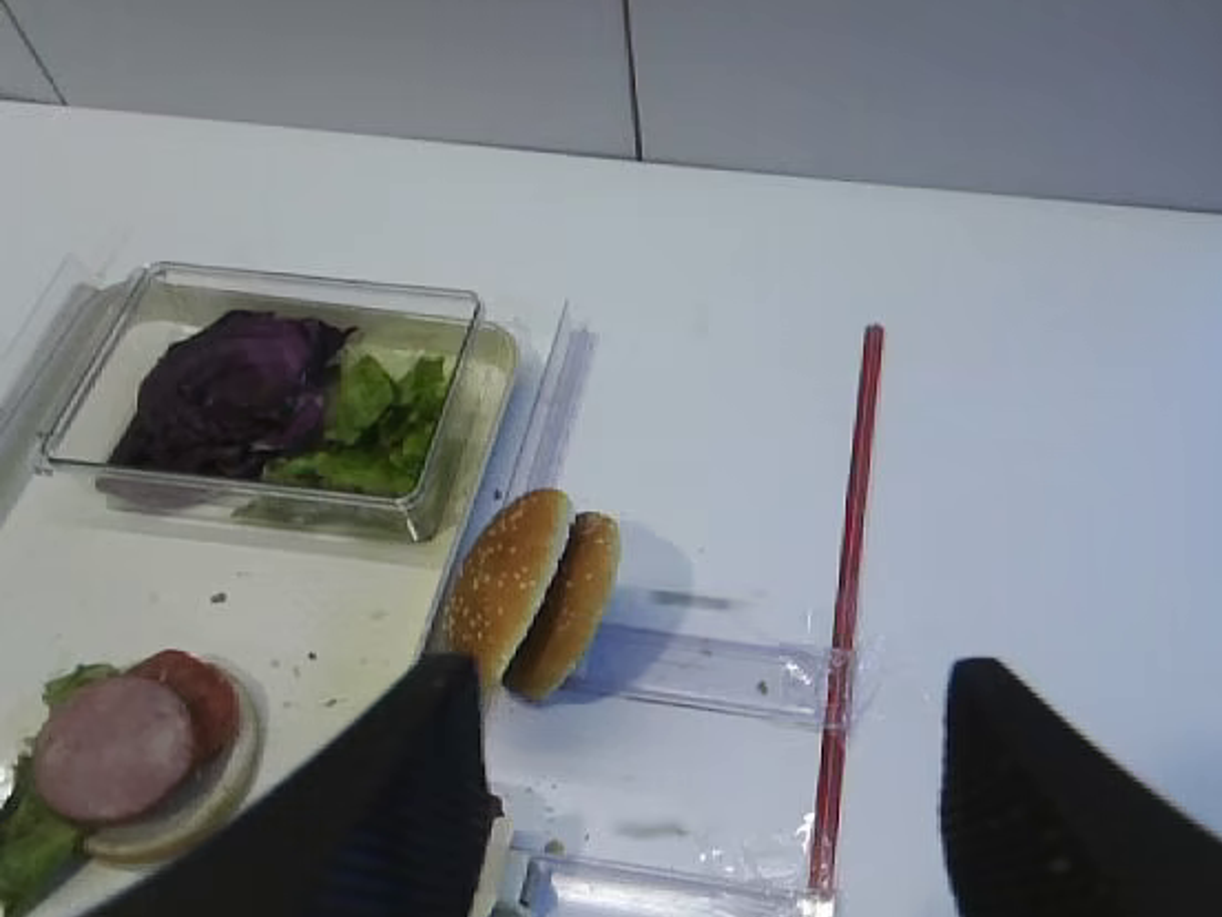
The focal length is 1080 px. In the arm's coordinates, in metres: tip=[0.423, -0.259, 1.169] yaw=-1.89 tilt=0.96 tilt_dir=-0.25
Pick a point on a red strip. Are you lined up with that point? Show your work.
Red strip: pixel (853, 539)
Spot straight below the gripper: below the picture
Error right in the picture ≈ 0.040 m
Error up in the picture ≈ 0.222 m
Picture right, in the arm's axes = (cos(yaw), sin(yaw)) = (cos(-1.89), sin(-1.89)) = (-0.314, -0.949)
Picture up, in the arm's axes = (-sin(yaw), cos(yaw)) = (0.949, -0.314)
Move = error right * picture right + error up * picture up = 0.040 * (-0.314, -0.949) + 0.222 * (0.949, -0.314) = (0.198, -0.108) m
Target = tip + move = (0.423, -0.259) + (0.198, -0.108) = (0.621, -0.367) m
Length of the move = sqrt(0.198^2 + (-0.108)^2) = 0.226 m
Lined up (within 0.02 m)? 0.226 >= 0.02, so no
